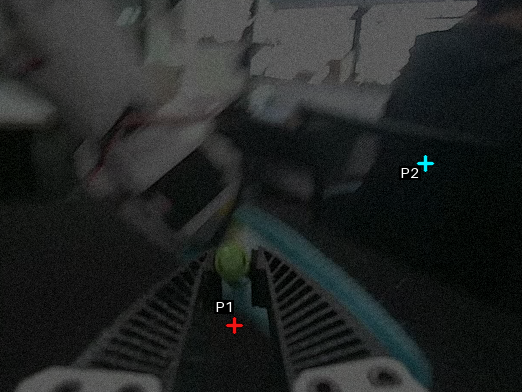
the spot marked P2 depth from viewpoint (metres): 0.678
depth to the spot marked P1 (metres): 0.373
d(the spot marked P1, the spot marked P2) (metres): 0.471
